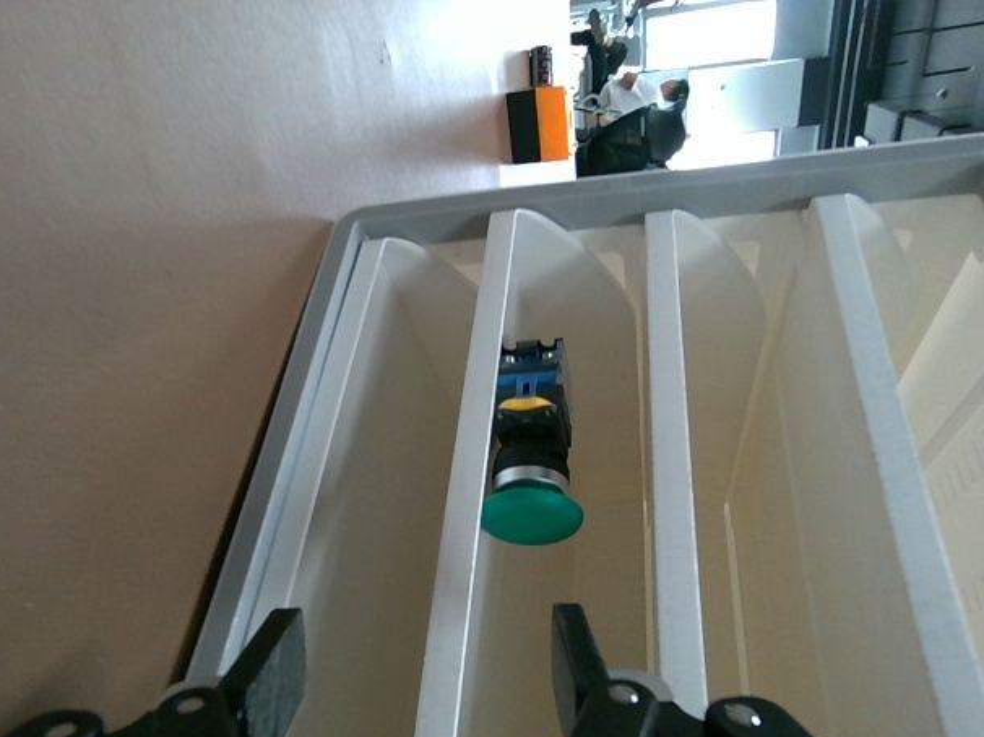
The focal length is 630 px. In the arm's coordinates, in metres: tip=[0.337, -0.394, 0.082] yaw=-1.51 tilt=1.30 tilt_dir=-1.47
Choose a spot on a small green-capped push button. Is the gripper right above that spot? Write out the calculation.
Small green-capped push button: pixel (526, 512)
Going straight down, the gripper lands at: (145, 603)
Error right in the image ~ 0.071 m
Error up in the image ~ 0.017 m
Image right, in the arm's axes = (cos(yaw), sin(yaw)) = (cos(-1.51), sin(-1.51)) = (0.061, -0.998)
Image up, in the arm's axes = (-sin(yaw), cos(yaw)) = (0.998, 0.061)
Move = error right * image right + error up * image up = 0.071 * (0.061, -0.998) + 0.017 * (0.998, 0.061) = (0.021, -0.070) m
Target = tip + move = (0.337, -0.394) + (0.021, -0.070) = (0.358, -0.464) m
Distance to move = sqrt(0.021**2 + (-0.070)**2) = 0.073 m
Lined up (within 0.02 m)? 0.073 >= 0.02, so no
